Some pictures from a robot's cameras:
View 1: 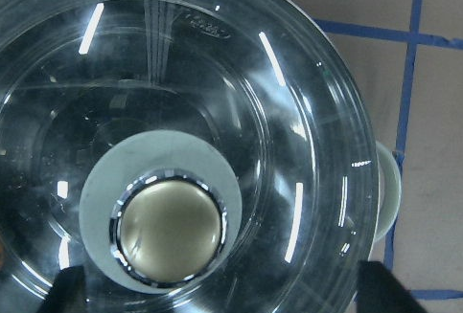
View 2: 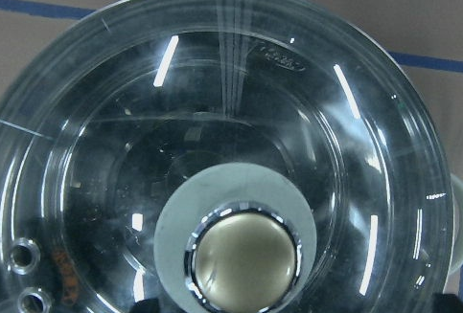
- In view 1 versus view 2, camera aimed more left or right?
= right
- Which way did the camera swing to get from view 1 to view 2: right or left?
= left
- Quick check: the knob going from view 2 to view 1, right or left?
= left
